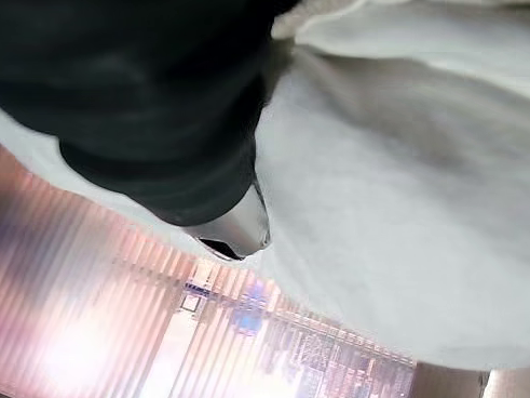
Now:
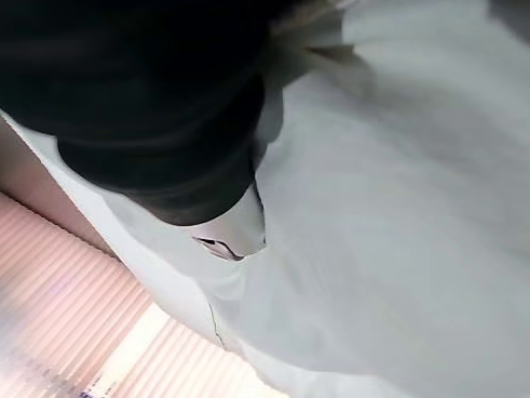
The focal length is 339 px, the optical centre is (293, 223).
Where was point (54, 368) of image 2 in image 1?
[155, 268]
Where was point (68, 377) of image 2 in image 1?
[170, 274]
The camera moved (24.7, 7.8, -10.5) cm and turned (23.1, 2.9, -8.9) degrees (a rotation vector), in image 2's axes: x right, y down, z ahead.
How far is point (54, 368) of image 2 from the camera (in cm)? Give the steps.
In image 1: (155, 268)
Lens distortion: small
With the camera's turn undone = (155, 268) rotated by (-23.1, -2.9, 8.9) degrees = (96, 397)
Disparity in x = 96 - 54 = 42 px
Pixels from centre = 96 - 293 = -197 px
Depth = (focal length * move right - pixels from centre * move ahead) / disparity = (339 * 24.7 - (-197) * (-10.5)) / 42 = (8373.3 - 2068.5) / 42 = 6304.8 / 42 = 150.1 cm
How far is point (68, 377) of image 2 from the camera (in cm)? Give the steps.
In image 1: (170, 274)
Lens distortion: small
With the camera's turn undone = (170, 274) rotated by (-23.1, -2.9, 8.9) degrees = (111, 408)
Disparity in x = 111 - 68 = 43 px
Pixels from centre = 111 - 293 = -182 px
Depth = (focal length * move right - pixels from centre * move ahead) / disparity = (339 * 24.7 - (-182) * (-10.5)) / 43 = (8373.3 - 1911) / 43 = 6462.3 / 43 = 150.3 cm
